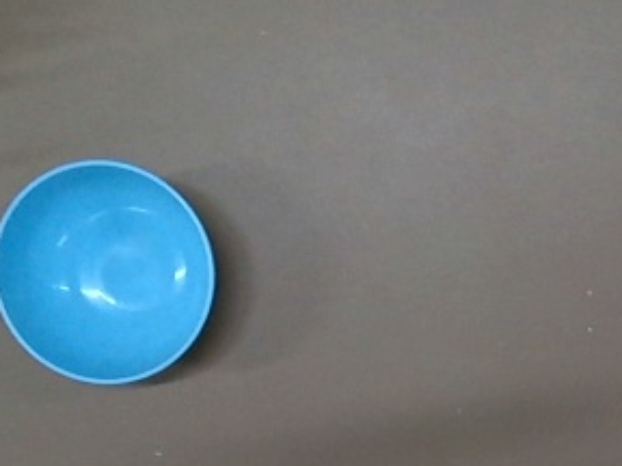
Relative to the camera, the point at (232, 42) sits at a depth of 56.7 centimeters.
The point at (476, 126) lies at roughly 54.3 centimeters from the camera.
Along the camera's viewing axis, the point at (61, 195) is 53.9 centimeters out.
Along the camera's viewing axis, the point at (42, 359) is 52.8 centimeters out.
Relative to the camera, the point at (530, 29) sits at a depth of 54.0 centimeters.
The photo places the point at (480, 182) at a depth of 54.2 centimeters.
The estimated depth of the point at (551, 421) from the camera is 53.1 centimeters.
